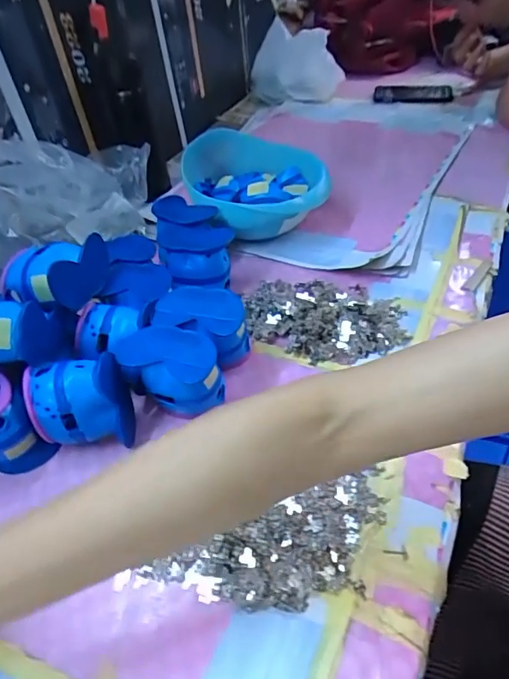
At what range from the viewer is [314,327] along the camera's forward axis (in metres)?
0.558

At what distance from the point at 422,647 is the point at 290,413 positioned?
201 millimetres

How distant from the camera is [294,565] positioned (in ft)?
1.254

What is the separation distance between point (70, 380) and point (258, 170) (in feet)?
1.549

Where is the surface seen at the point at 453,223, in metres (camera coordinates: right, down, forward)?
(0.298, -0.174, 0.740)

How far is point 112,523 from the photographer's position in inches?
11.37

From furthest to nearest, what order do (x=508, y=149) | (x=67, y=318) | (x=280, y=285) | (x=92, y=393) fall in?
(x=508, y=149), (x=280, y=285), (x=67, y=318), (x=92, y=393)

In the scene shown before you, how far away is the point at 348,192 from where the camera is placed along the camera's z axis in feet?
3.655

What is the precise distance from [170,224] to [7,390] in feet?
0.984

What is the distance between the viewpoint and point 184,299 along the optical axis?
51.6cm

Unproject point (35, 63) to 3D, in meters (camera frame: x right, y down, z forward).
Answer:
(-0.293, -0.368, 0.661)

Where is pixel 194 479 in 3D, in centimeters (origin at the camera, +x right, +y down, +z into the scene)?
(-3.5, 8.2, 29.0)

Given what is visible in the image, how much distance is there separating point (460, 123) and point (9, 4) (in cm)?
80.8

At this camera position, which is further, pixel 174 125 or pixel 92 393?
pixel 174 125

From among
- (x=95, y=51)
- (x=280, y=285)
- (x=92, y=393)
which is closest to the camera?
(x=92, y=393)

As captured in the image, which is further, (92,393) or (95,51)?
(95,51)

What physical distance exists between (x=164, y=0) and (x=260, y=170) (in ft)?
1.174

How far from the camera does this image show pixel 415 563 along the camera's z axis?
1.253 ft

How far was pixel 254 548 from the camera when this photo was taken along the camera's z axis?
1.282ft

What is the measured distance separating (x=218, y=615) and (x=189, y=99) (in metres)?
0.952

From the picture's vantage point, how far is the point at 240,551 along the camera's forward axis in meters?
0.389

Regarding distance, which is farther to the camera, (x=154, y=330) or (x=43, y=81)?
(x=43, y=81)

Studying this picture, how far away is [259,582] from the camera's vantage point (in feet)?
1.235
